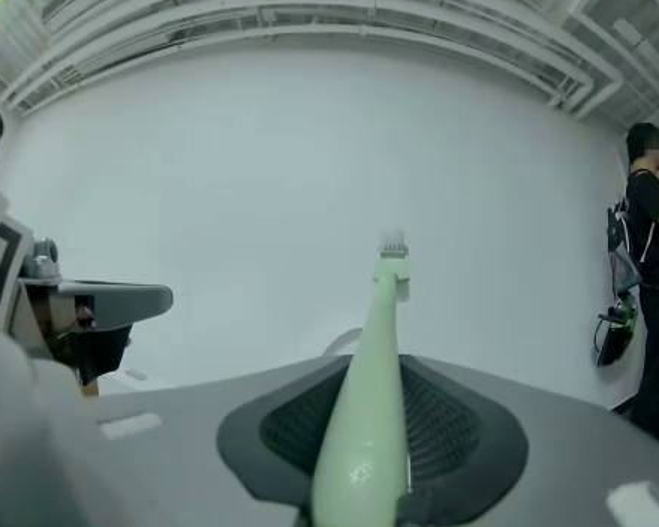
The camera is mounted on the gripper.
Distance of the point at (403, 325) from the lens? approx. 0.770 m
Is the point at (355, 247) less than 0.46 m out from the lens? no
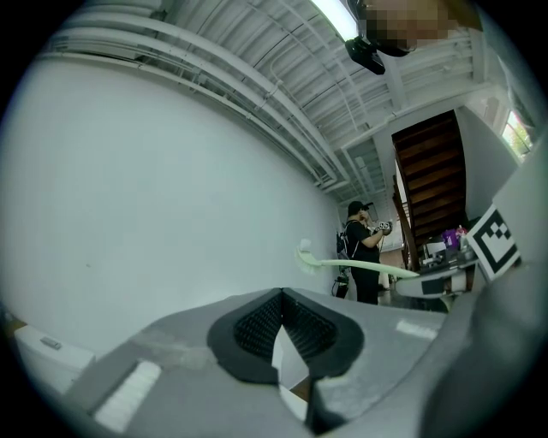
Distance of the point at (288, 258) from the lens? approx. 1.030 m
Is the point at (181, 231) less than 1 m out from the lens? yes
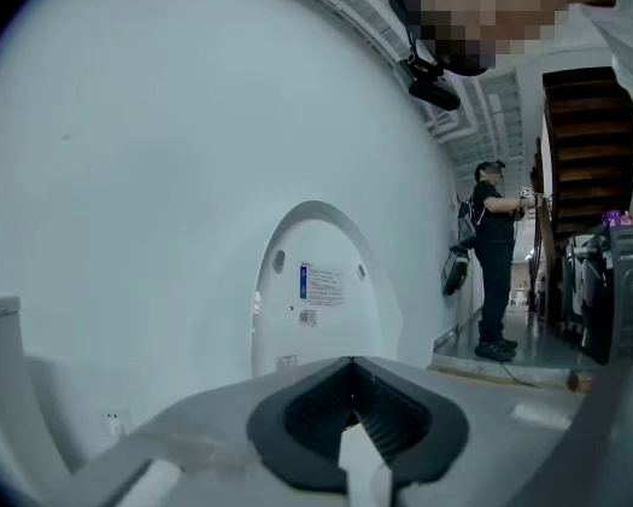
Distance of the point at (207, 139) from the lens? approx. 0.377 m
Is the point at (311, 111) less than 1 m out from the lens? yes
